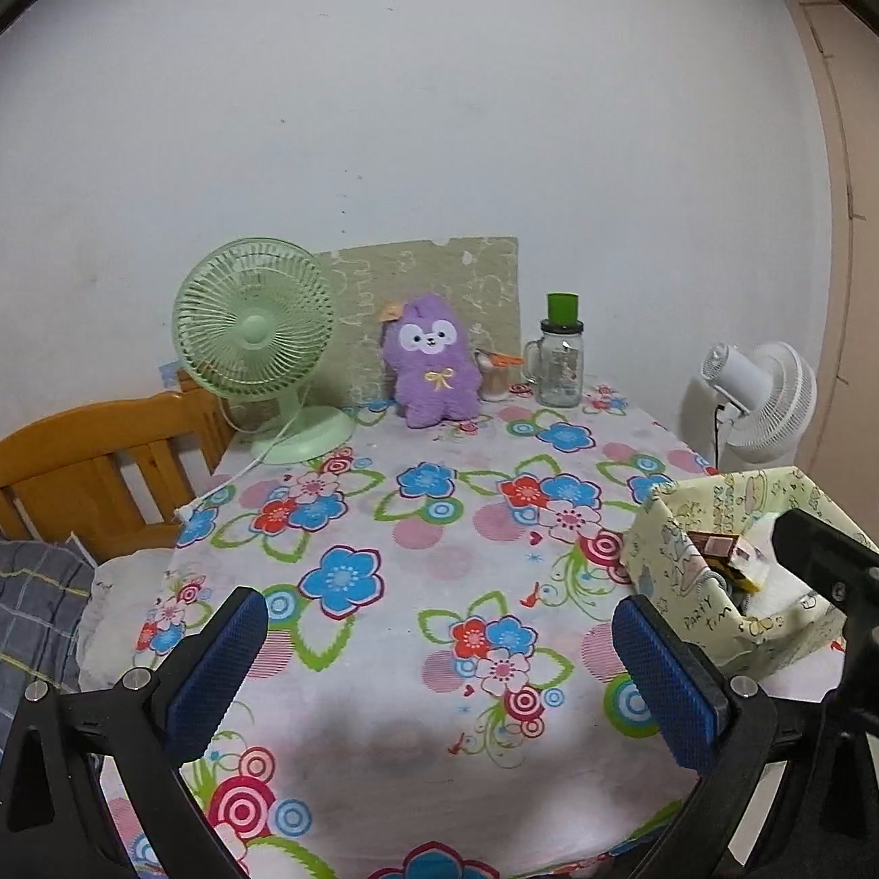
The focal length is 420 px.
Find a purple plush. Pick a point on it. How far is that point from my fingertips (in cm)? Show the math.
Where the fingertips would meet: at (436, 581), depth ≈ 13.1 cm
Purple plush: at (431, 362), depth ≈ 63.3 cm
Ahead = object depth - fingertip depth = 63.3 - 13.1 = 50.2 cm
Right of the fingertips ≈ -0.9 cm
Down from the fingertips ≈ -20.6 cm
Distance = √(ahead² + right² + down²) = √(50.2² + (-0.9)² + (-20.6)²) = 54.3 cm
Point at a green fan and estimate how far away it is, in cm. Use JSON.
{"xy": [257, 339], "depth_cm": 45.5}
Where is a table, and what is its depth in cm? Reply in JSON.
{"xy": [433, 582], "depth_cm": 37.9}
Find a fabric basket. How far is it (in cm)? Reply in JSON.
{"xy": [697, 596], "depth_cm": 22.8}
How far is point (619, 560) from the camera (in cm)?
37.8
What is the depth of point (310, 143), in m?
0.510
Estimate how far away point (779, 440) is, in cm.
64.9
